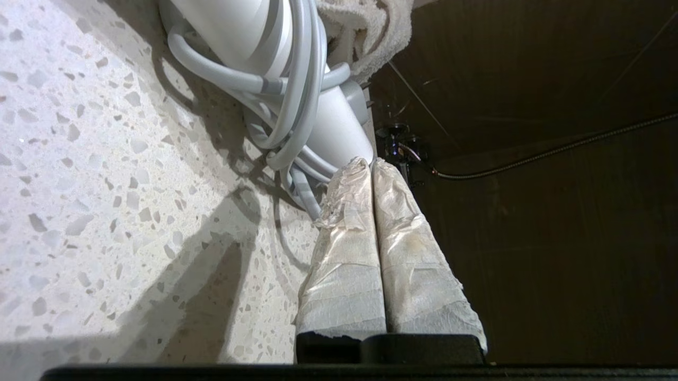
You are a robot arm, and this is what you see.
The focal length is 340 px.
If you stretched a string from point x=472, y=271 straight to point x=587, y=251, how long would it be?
Roughly 0.303 m
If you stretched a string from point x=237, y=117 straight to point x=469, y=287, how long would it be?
Roughly 1.018 m
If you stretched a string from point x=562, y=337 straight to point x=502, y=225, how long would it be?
Roughly 0.339 m
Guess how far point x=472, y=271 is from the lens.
Roughly 1.019 m
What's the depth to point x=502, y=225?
Roughly 0.992 m
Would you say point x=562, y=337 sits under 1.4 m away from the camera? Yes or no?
Yes
